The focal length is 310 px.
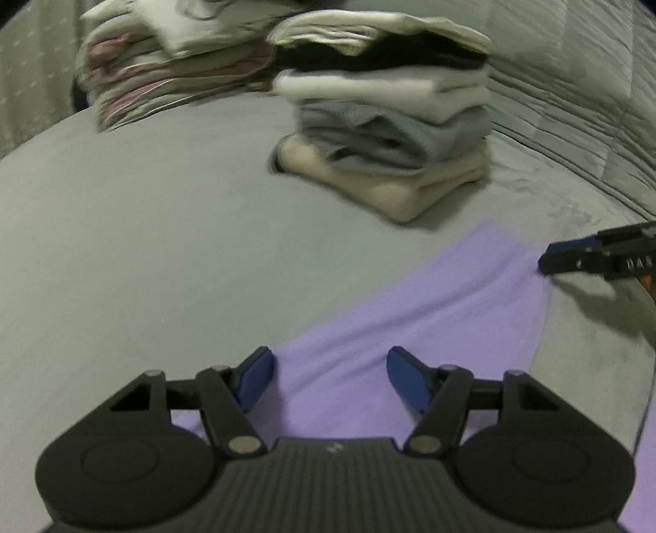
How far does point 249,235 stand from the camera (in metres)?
0.231

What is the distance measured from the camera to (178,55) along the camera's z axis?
0.420m

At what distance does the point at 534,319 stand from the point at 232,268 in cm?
22.4

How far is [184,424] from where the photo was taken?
12.5 centimetres

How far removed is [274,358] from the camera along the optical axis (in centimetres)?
15.6

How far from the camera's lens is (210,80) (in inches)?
22.40

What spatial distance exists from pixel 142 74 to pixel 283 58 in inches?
20.15

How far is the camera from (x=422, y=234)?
0.819 feet

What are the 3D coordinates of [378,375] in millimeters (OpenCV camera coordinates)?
(23, 52, 156)

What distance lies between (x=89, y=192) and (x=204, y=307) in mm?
278

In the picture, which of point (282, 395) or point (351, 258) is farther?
point (351, 258)

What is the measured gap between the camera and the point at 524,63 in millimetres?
358

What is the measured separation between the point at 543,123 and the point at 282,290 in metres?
0.539

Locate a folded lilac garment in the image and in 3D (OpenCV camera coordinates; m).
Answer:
[431, 312], at (0.062, 0.021, 0.191)

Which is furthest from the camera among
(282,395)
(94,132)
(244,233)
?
(94,132)

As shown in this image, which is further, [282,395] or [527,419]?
[282,395]

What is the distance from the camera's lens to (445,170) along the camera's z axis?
257 mm

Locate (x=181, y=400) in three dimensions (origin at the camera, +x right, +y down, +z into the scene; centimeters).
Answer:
(-5.0, 3.9, 8.4)
